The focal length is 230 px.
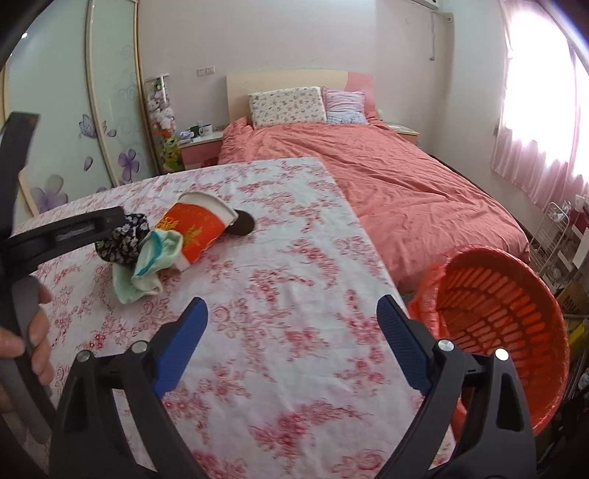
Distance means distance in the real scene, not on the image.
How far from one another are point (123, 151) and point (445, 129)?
141.52 inches

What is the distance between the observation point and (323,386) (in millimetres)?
134

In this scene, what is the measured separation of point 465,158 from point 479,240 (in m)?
2.24

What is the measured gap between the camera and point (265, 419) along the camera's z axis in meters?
0.12

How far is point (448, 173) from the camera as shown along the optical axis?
1101 millimetres

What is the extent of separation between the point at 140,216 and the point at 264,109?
1.90 meters

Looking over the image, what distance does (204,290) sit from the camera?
0.659 feet

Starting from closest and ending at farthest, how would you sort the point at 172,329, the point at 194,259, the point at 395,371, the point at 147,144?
the point at 172,329, the point at 395,371, the point at 194,259, the point at 147,144

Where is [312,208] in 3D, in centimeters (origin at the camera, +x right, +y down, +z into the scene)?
(2.6, -4.4, 30.3)

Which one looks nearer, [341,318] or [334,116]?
[341,318]

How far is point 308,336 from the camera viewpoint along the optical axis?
0.544 ft

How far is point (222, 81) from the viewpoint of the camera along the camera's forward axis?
1.72 m

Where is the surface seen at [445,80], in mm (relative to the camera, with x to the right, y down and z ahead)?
(1984, -2089, 1879)

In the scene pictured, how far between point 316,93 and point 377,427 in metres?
2.26

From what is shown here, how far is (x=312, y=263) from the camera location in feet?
0.74

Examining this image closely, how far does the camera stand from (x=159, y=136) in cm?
179.9
